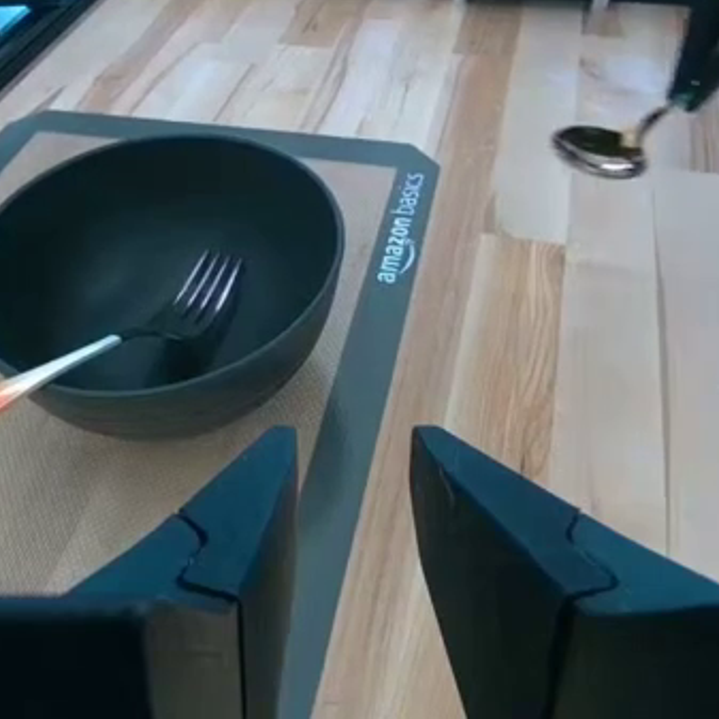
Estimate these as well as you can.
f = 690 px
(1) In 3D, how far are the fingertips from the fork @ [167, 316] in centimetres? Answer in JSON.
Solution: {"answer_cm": 21.9}
